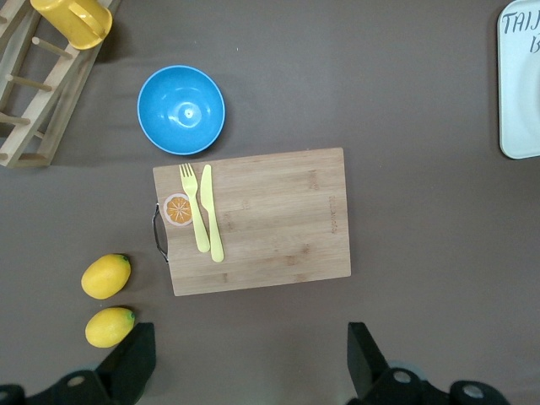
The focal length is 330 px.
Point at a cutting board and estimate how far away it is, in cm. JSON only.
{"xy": [282, 202], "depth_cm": 57.3}
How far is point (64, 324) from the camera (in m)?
0.60
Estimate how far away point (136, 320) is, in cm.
60.9
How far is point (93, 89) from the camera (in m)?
0.54
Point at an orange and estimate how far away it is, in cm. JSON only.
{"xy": [177, 206], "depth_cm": 56.2}
